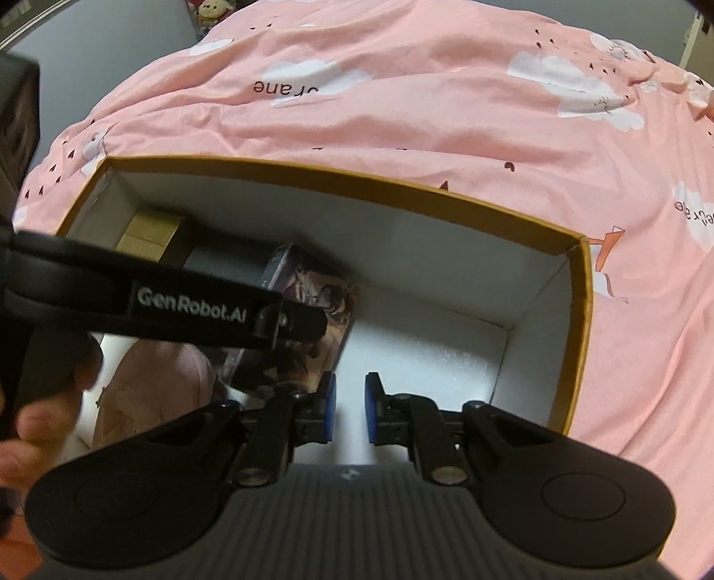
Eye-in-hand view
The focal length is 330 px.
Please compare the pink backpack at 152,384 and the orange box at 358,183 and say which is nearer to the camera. It's the orange box.
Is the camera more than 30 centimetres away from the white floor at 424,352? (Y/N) N
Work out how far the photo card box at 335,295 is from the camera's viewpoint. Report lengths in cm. About 20.6 centimetres.
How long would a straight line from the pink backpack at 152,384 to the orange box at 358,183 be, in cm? Roughly 16.3 centimetres in a straight line.
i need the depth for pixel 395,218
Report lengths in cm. The camera is 14.5 centimetres from pixel 395,218.
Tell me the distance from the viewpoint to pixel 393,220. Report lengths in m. 0.147 metres or so.
